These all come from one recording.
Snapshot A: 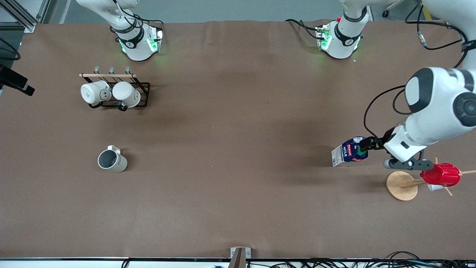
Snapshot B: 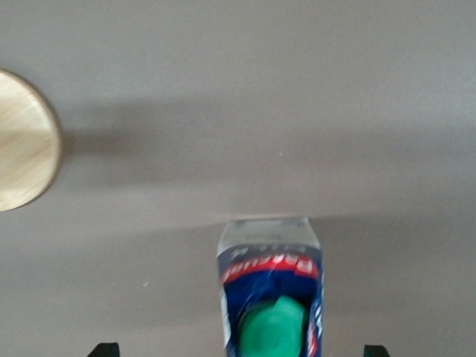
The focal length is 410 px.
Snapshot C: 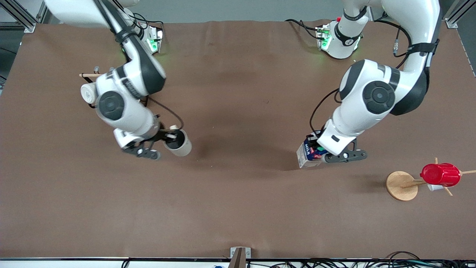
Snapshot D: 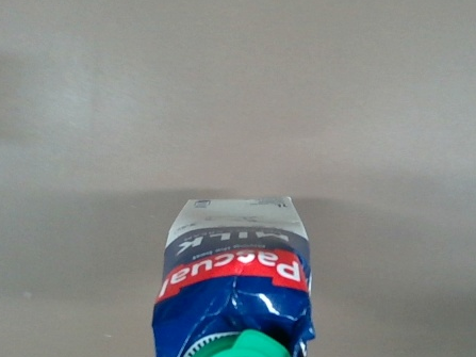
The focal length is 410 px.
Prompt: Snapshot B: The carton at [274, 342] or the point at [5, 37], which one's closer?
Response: carton at [274, 342]

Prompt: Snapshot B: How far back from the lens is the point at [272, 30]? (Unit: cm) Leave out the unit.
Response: 36.3

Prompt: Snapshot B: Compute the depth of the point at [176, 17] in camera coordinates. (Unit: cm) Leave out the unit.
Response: 36.6

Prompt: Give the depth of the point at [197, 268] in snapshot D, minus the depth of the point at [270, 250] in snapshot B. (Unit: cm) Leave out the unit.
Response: -9.1

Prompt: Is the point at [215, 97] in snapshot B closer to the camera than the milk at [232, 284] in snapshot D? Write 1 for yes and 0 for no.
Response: 0

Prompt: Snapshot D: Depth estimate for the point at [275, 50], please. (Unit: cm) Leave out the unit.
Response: 37.7

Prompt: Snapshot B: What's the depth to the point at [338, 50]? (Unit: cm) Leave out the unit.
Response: 36.2

